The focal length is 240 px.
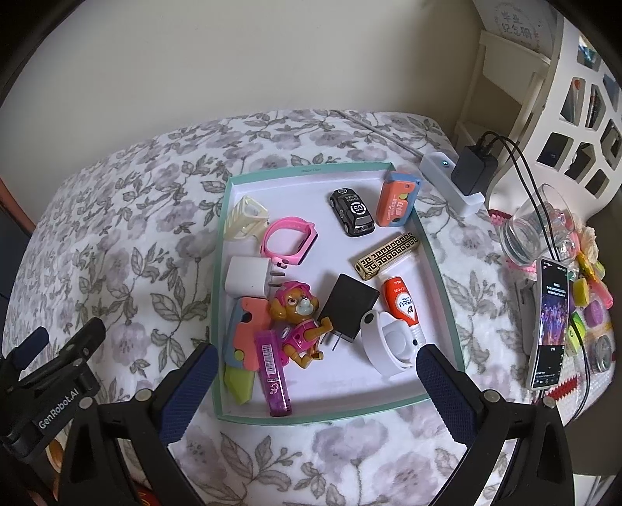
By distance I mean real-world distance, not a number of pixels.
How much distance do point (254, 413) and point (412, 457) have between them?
0.160m

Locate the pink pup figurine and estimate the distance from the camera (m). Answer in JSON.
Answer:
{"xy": [297, 323], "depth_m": 0.207}

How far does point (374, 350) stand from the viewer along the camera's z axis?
0.586 ft

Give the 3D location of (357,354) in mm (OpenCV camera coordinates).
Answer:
(40, 77, 217)

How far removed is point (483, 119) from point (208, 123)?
677 mm

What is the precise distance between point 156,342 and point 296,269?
0.189 metres

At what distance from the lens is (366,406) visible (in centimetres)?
19.4

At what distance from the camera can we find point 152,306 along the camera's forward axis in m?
0.247

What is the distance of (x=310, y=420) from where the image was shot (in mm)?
169

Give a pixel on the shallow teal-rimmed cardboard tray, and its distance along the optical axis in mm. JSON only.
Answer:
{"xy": [435, 268], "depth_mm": 228}

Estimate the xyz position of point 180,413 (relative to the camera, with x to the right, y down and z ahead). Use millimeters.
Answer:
(-50, 51, 66)

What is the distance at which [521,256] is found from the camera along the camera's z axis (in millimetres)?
261

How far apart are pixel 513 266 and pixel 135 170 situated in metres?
0.743

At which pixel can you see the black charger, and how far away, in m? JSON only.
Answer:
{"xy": [350, 307], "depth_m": 0.210}

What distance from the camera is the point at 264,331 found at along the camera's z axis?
0.203 m

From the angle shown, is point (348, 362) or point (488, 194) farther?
point (488, 194)

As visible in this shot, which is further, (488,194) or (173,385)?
(488,194)

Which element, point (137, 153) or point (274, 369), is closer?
point (274, 369)

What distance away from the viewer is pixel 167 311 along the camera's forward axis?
0.801 feet

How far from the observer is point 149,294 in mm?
254
